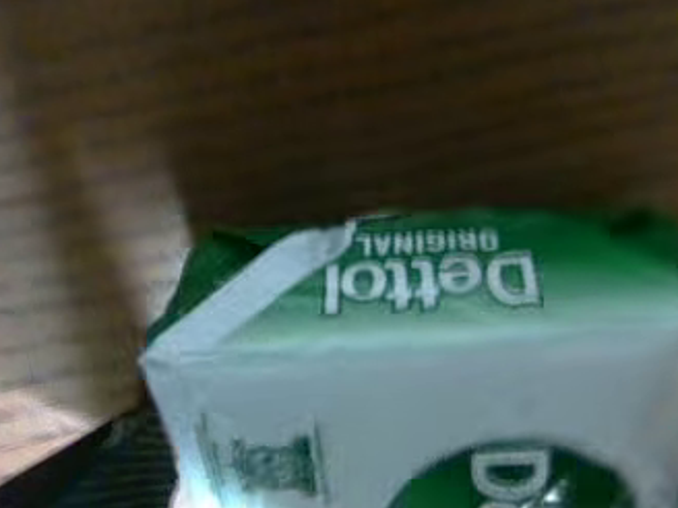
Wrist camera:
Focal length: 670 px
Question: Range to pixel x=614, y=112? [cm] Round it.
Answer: 7cm.

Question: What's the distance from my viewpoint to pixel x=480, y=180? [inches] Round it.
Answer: 3in.

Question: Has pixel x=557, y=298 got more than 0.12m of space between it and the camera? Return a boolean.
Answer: False

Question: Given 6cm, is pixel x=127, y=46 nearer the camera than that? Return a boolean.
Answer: False

